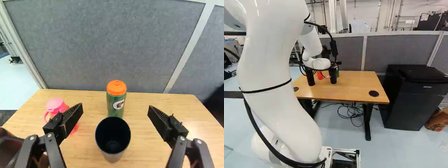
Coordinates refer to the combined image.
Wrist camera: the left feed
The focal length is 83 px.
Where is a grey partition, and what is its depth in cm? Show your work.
Position in the image: (105, 46)
Edge pixels: (25, 46), (185, 46)
Size in the image = 185 - 25 = 160 px
Real size ≈ 80.8 cm
Depth = focal length · real size / size in the image = 83 · 80.8 / 160 = 41.9 cm
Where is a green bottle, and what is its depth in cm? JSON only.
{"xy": [112, 101], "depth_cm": 29.4}
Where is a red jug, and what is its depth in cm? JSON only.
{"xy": [55, 106], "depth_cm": 25.5}
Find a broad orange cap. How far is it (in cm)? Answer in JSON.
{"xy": [116, 88], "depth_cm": 27.6}
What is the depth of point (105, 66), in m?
0.478
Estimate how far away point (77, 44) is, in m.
0.405
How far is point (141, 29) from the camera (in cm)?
36.3
